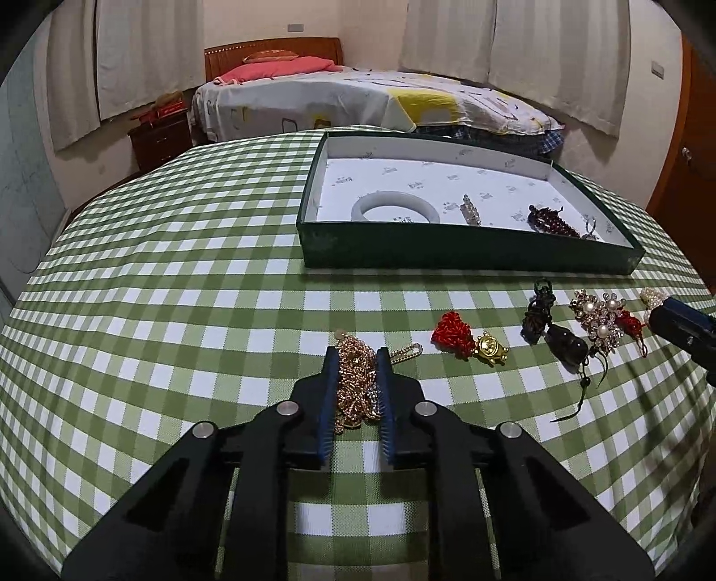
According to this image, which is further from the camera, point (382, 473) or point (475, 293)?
point (475, 293)

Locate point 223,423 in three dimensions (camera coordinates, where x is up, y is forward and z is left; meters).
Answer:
(-0.062, 0.105, 0.062)

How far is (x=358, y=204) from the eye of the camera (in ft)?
0.70

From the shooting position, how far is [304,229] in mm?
151

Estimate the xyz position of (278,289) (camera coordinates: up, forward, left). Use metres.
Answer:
(-0.001, 0.163, 0.048)

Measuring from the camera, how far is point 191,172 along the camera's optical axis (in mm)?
311

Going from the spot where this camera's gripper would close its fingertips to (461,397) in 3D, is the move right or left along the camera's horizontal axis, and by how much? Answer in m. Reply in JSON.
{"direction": "right", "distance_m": 0.050}

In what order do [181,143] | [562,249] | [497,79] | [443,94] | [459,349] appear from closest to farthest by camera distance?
[459,349]
[562,249]
[443,94]
[497,79]
[181,143]

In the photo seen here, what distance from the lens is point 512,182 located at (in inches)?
11.68

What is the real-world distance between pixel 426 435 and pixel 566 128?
189.2 centimetres

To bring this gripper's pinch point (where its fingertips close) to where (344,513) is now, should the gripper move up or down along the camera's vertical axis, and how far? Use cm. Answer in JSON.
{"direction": "down", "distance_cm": 5.4}

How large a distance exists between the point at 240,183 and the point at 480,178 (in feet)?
0.92

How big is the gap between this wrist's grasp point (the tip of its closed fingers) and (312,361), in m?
0.02

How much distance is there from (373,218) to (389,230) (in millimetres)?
66

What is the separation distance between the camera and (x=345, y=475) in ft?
0.31

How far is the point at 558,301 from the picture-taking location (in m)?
0.16

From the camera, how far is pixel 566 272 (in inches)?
7.20

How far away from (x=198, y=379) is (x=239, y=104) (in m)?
1.28

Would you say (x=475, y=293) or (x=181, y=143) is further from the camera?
(x=181, y=143)

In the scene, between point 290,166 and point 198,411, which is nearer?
point 198,411

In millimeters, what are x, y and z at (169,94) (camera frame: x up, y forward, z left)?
(1394, 1253, 1354)

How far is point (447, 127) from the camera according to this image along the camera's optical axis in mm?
565

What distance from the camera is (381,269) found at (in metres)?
0.18

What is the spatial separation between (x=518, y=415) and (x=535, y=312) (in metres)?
0.07

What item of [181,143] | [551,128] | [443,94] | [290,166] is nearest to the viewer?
[290,166]

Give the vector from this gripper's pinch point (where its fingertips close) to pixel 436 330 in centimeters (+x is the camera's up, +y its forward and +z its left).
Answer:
(1.3, 0.8, -4.1)

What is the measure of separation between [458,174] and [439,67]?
6.166 ft
